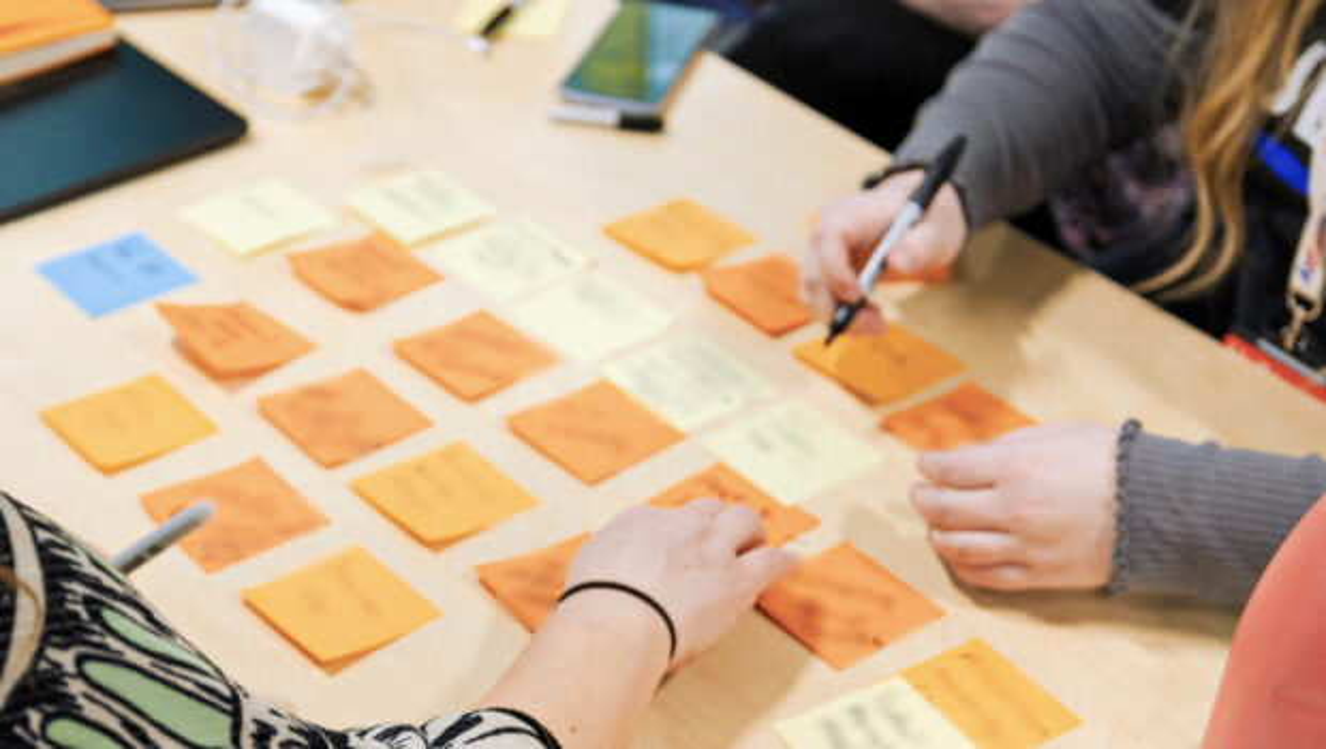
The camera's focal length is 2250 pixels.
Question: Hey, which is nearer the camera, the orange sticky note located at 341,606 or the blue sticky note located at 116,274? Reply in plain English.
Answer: Between the orange sticky note located at 341,606 and the blue sticky note located at 116,274, the one more in the foreground is the orange sticky note.

